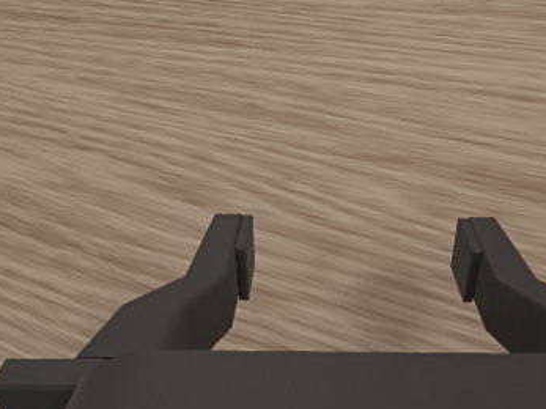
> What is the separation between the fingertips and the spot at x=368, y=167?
approx. 5.4 centimeters
